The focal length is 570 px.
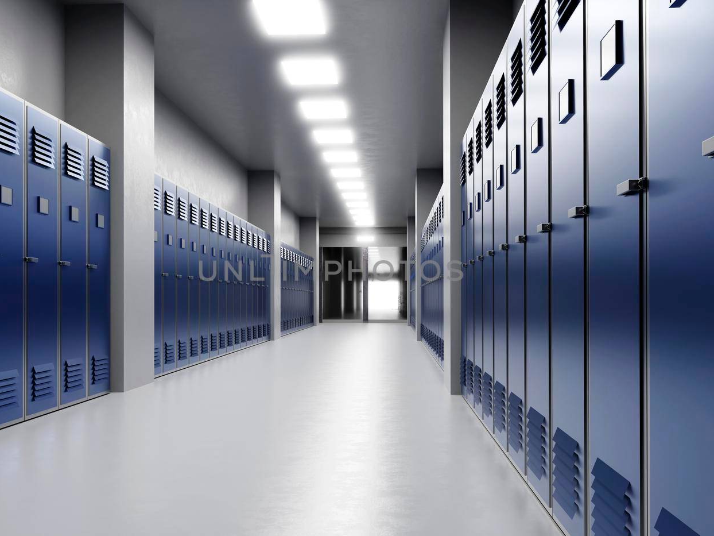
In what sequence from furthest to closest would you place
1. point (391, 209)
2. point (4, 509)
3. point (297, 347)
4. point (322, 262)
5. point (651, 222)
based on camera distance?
point (322, 262) → point (391, 209) → point (297, 347) → point (4, 509) → point (651, 222)

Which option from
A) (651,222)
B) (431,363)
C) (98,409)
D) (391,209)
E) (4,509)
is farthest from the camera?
(391,209)

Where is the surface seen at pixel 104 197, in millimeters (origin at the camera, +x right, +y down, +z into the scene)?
(-2726, -761, 5972)

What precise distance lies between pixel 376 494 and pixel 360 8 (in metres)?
5.44

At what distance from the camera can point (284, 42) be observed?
7205mm

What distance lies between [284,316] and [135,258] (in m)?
9.47

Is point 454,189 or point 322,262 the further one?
point 322,262

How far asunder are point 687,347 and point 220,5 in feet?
20.4

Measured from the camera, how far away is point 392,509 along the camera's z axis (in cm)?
266

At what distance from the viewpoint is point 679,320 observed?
1487 mm

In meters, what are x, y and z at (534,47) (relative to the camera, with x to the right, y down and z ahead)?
(0.90, -1.12, 2.93)

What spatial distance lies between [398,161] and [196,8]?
25.1 ft

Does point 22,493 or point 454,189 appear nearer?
point 22,493

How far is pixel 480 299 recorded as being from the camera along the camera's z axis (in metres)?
4.70

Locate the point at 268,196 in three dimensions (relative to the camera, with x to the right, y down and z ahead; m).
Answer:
(-2.31, -1.87, 14.62)

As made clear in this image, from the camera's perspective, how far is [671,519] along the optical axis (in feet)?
4.97

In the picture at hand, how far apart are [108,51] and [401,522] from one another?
593 cm

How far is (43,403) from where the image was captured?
4.71 m

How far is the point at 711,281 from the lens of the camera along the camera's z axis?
135 centimetres

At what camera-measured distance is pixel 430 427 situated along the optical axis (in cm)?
442

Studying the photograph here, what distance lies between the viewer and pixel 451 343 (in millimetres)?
6109

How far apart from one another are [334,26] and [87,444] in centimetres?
536

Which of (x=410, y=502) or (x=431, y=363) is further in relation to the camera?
(x=431, y=363)
